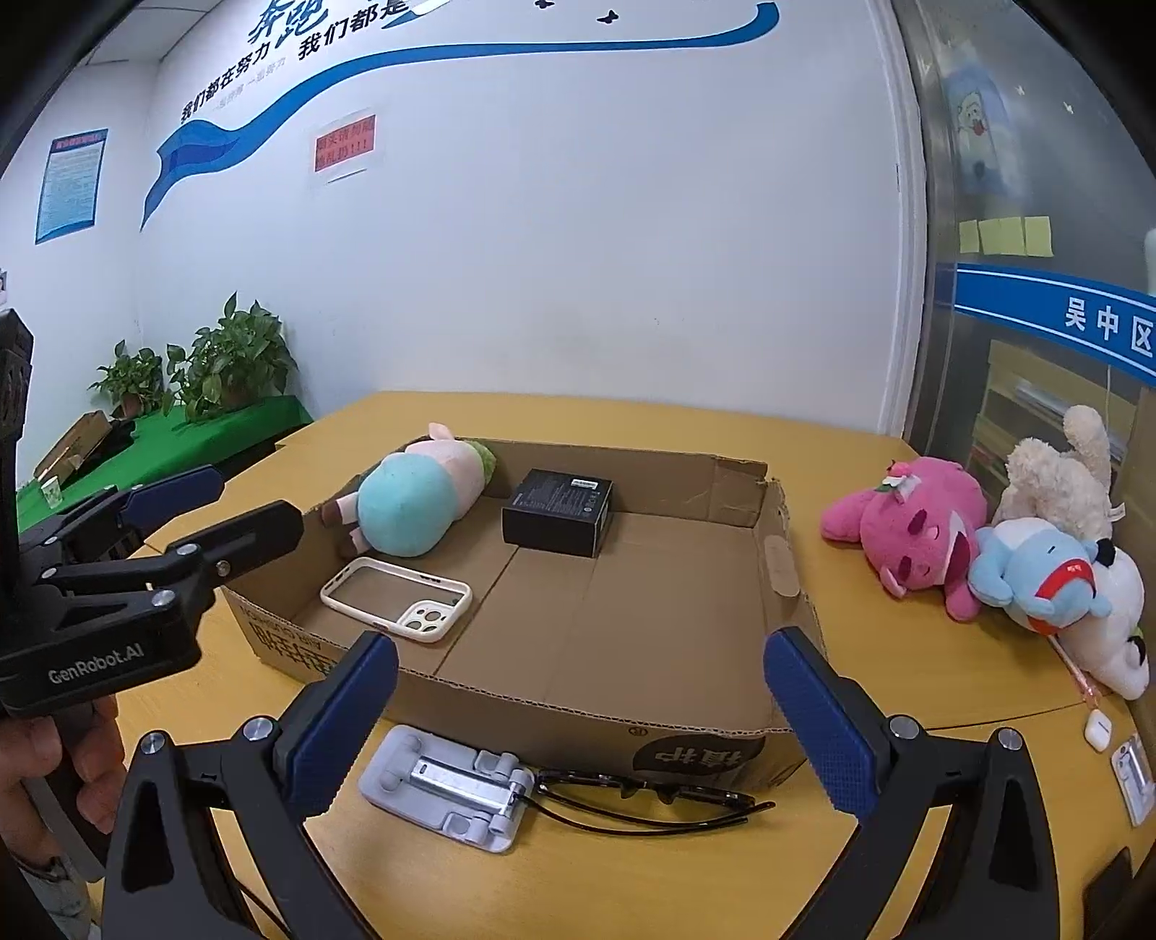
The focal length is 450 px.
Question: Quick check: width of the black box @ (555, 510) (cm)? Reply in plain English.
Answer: The black box @ (555, 510): about 10.2cm.

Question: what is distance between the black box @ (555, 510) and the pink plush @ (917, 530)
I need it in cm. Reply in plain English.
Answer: It comes to 36.6cm.

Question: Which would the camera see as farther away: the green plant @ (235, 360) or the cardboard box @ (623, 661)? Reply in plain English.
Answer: The green plant is farther.

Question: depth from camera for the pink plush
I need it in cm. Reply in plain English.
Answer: I'd say 34.2cm.

